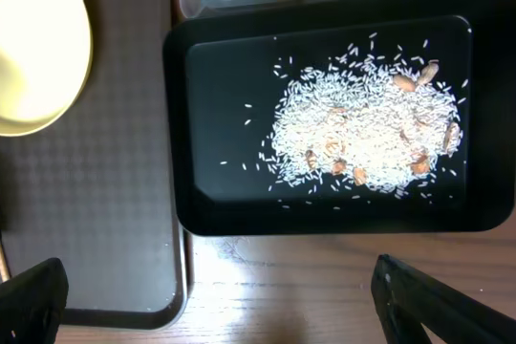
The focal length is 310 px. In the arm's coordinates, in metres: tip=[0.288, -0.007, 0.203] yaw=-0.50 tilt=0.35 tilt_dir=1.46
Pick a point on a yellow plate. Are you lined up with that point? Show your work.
Yellow plate: pixel (7, 48)
Where the gripper would land: (243, 183)
Gap right in the image ≈ -0.244 m
Gap up in the image ≈ 0.134 m
Image right, in the arm's axes = (cos(yaw), sin(yaw)) = (cos(-0.50), sin(-0.50)) = (0.878, -0.479)
Image up, in the arm's axes = (-sin(yaw), cos(yaw)) = (0.479, 0.878)
Move = gap right × image right + gap up × image up = -0.244 × (0.878, -0.479) + 0.134 × (0.479, 0.878) = (-0.150, 0.235) m
Target = tip + move = (0.288, -0.007) + (-0.150, 0.235) = (0.138, 0.228) m
Length of the move = √((-0.150)² + 0.235²) = 0.279 m
Lined up (within 0.02 m)? 0.279 ≥ 0.02, so no
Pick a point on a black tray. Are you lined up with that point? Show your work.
Black tray: pixel (223, 51)
Where the gripper would land: (243, 183)
Gap right in the image ≈ -0.021 m
Gap up in the image ≈ 0.125 m
Image right, in the arm's axes = (cos(yaw), sin(yaw)) = (cos(-0.50), sin(-0.50)) = (0.878, -0.479)
Image up, in the arm's axes = (-sin(yaw), cos(yaw)) = (0.479, 0.878)
Move = gap right × image right + gap up × image up = -0.021 × (0.878, -0.479) + 0.125 × (0.479, 0.878) = (0.041, 0.120) m
Target = tip + move = (0.288, -0.007) + (0.041, 0.120) = (0.329, 0.113) m
Length of the move = √(0.041² + 0.120²) = 0.127 m
Lined up (within 0.02 m)? 0.127 ≥ 0.02, so no
